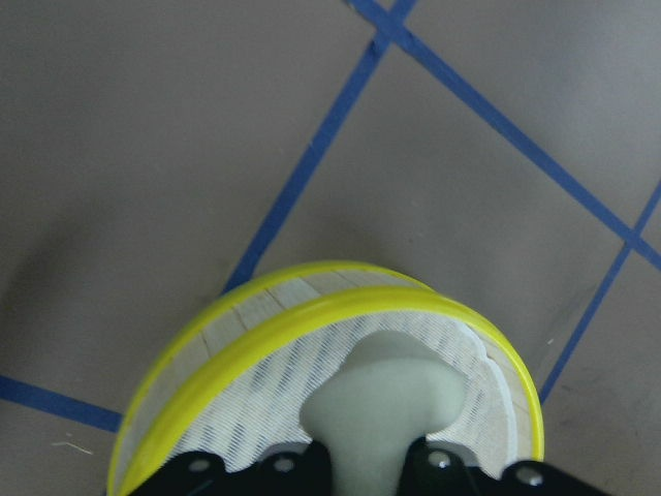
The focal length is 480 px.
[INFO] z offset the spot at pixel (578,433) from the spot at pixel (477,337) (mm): 126
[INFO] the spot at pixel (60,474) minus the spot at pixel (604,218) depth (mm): -108
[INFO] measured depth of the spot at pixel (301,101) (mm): 228
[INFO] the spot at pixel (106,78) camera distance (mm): 194
